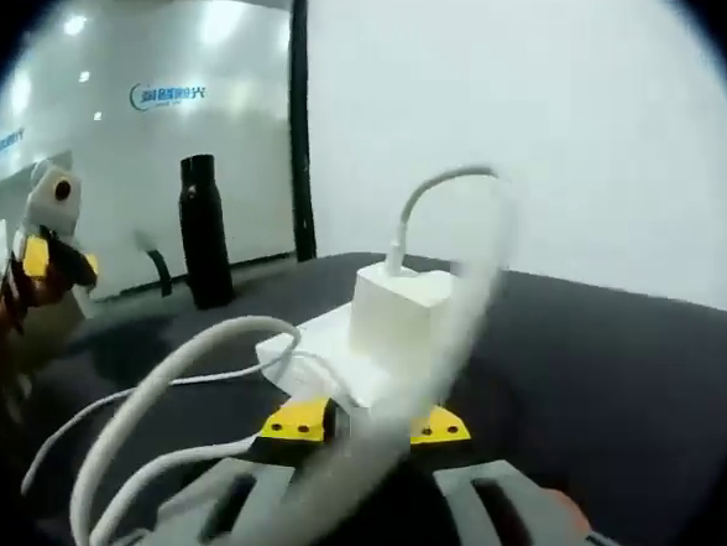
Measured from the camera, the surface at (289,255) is 82.6 centimetres away.
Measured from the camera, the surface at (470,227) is 46.2 centimetres away.
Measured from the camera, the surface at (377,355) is 13.3 centimetres away.
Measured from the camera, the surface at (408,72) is 44.7 centimetres away.
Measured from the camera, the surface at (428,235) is 53.6 centimetres away.
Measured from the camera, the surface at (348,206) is 68.2 centimetres away.
